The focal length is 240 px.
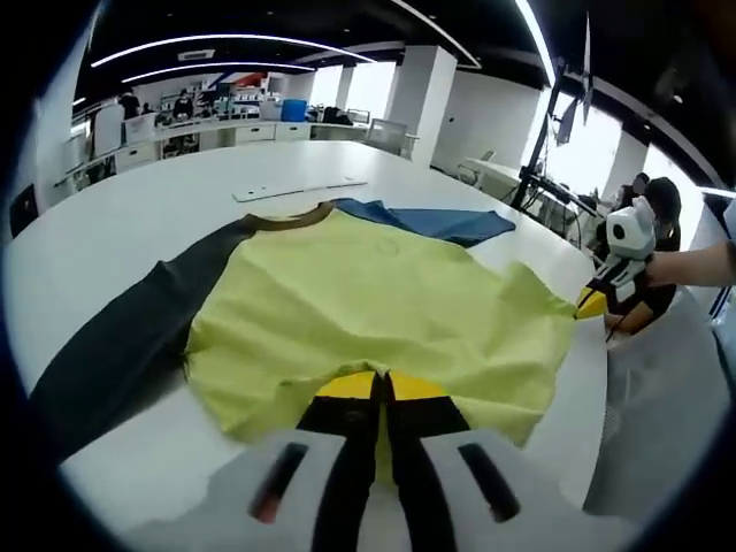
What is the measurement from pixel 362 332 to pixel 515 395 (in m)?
0.12

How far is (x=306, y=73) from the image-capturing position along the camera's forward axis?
4.99 metres

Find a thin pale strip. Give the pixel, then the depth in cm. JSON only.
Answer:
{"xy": [293, 190], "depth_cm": 41.8}

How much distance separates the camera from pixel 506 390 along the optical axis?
134 mm

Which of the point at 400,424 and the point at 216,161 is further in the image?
the point at 216,161

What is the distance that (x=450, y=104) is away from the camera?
3964mm

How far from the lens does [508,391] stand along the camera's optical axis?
0.13 meters

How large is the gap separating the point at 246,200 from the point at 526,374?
436mm

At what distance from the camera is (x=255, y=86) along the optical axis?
3906 millimetres

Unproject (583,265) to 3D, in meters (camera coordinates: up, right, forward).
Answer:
(0.014, 0.548, 0.479)

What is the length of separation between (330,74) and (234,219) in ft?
22.76

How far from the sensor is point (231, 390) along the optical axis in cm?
11.8

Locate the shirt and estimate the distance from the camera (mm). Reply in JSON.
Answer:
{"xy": [368, 305], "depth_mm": 206}

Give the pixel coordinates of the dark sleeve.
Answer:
(115, 345)

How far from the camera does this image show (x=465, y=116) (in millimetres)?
3903

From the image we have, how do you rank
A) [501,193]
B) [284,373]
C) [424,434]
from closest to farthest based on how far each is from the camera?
[424,434]
[284,373]
[501,193]

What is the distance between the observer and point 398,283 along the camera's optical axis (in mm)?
243

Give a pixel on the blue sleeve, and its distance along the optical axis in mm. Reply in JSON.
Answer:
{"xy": [431, 221], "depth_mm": 405}

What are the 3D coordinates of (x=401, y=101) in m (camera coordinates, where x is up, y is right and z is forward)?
(3.015, 0.402, 3.572)

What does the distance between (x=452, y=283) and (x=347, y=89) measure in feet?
20.89

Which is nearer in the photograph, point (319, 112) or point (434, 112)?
point (319, 112)
